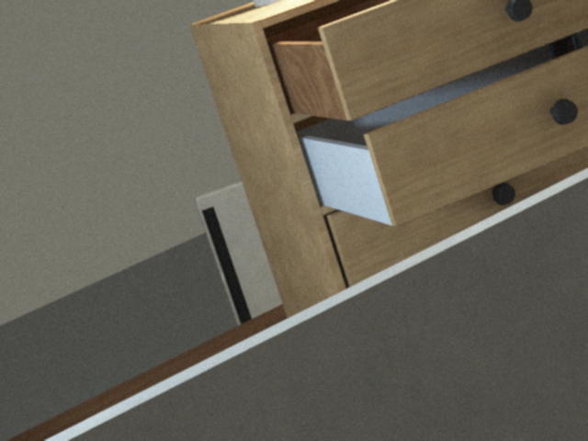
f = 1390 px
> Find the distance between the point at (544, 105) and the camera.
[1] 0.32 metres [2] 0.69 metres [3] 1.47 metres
[3] 1.47 metres
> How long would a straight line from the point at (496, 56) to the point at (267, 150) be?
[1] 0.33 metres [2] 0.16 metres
[1] 0.33 metres
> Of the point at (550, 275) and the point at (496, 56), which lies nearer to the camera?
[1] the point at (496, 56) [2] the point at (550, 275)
[2] the point at (550, 275)
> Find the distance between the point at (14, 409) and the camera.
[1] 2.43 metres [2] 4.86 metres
[2] 4.86 metres
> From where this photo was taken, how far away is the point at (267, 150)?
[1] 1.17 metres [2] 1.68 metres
[2] 1.68 metres
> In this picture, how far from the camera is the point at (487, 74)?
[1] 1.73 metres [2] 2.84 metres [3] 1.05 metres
[1] 1.73 metres
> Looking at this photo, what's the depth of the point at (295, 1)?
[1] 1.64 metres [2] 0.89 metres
[1] 1.64 metres
